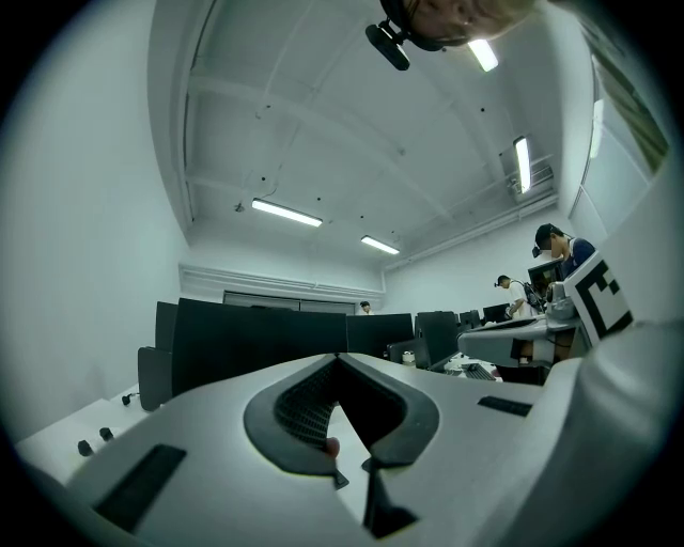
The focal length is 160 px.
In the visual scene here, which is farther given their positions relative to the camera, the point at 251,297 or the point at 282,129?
the point at 251,297

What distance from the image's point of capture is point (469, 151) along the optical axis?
5.933 feet

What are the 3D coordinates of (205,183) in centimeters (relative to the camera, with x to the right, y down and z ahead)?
(-218.9, -150.4, 198.5)

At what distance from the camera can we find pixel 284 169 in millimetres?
2283

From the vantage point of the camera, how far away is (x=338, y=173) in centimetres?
246.2

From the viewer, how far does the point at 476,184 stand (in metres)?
2.39

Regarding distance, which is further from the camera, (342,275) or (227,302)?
(342,275)

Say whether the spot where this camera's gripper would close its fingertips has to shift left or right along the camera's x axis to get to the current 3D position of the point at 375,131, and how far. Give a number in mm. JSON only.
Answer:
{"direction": "right", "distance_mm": 497}

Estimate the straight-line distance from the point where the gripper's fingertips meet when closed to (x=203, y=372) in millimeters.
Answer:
450

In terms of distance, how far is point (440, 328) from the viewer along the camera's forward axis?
3.061 feet

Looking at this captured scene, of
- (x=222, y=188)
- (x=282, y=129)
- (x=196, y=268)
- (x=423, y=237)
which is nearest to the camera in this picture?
(x=282, y=129)

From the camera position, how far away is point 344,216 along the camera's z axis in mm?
3433

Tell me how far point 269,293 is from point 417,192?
3675 mm

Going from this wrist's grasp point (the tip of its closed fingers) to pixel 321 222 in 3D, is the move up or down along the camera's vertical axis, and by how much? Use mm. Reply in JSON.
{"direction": "up", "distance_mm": 948}

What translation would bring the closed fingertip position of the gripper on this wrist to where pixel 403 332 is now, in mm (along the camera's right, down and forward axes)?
(503, 411, 1081)

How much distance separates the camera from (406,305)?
169.55 inches

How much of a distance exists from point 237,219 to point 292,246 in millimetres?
1388

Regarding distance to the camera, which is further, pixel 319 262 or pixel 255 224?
pixel 319 262

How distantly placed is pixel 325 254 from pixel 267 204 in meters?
2.21

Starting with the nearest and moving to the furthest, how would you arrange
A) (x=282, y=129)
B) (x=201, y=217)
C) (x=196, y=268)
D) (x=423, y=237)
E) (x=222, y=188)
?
(x=282, y=129) < (x=222, y=188) < (x=196, y=268) < (x=201, y=217) < (x=423, y=237)

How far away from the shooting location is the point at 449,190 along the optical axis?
104.13 inches

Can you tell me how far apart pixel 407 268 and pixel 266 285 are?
149.71 inches

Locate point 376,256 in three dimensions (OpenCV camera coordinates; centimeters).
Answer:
(121.8, -57.3, 513.2)

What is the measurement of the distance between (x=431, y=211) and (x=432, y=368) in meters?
3.57

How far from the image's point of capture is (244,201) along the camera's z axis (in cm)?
271.0

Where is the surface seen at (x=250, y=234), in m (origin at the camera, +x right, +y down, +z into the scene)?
(-1.984, -0.901, 3.304)

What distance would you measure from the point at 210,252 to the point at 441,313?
12.546 feet
